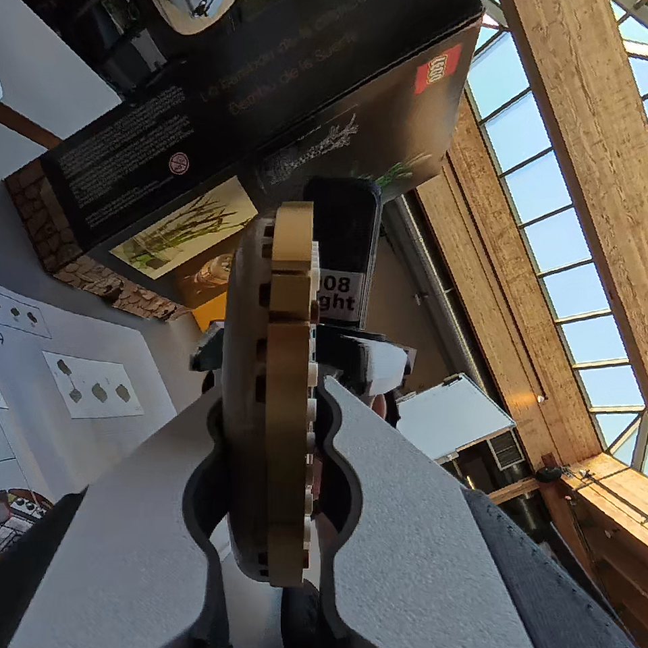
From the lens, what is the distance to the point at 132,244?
32.3 centimetres

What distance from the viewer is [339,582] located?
7.2 cm

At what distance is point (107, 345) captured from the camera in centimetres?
33.7

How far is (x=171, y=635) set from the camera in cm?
6.2

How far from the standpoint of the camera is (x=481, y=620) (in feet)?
0.221

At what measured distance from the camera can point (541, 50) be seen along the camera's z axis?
4482 mm

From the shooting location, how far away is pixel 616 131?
14.799ft
